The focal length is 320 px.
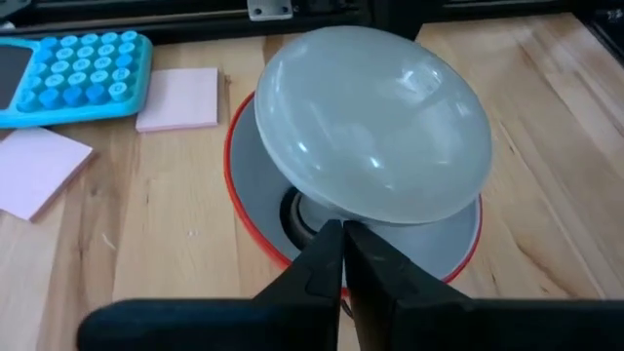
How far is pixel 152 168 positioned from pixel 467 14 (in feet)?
1.402

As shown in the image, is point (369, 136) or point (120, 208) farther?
point (120, 208)

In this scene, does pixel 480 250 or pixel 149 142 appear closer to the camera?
pixel 480 250

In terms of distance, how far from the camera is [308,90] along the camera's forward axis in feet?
0.390

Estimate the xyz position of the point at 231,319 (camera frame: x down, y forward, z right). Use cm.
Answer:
(1.5, 3.4, -0.9)

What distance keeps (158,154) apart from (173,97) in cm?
6.5

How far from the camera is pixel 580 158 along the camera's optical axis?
0.317m

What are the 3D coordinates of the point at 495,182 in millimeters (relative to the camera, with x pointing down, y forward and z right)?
(4, 298, 172)

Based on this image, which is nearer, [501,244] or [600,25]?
[501,244]

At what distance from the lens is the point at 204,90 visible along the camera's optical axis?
32.5 cm

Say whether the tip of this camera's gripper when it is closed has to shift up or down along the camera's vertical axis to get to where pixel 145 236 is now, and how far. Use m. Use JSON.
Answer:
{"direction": "down", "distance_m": 0.028}

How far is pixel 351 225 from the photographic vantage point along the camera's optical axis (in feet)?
0.325

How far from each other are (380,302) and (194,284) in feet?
0.684

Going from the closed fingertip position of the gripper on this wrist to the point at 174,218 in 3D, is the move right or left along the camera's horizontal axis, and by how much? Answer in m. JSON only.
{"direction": "left", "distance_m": 0.127}

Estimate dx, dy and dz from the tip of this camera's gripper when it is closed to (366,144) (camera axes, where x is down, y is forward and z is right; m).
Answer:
(-0.031, 0.004, 0.008)

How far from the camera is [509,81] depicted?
0.366 m

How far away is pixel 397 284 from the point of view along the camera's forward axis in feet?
0.206

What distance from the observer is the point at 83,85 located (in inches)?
11.45

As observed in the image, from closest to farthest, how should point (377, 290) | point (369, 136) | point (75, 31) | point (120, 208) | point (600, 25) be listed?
point (377, 290), point (369, 136), point (120, 208), point (75, 31), point (600, 25)

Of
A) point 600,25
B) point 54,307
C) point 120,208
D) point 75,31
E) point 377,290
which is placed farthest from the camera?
point 600,25

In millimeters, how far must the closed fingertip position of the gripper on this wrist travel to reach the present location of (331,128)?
38

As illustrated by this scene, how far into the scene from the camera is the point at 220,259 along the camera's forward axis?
248 millimetres

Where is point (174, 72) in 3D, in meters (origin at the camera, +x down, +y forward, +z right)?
(-0.113, 0.335, -0.150)

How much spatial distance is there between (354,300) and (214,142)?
24.9 cm

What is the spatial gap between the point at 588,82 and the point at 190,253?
47.5cm

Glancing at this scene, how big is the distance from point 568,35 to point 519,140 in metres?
0.216

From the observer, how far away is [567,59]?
1.282 feet
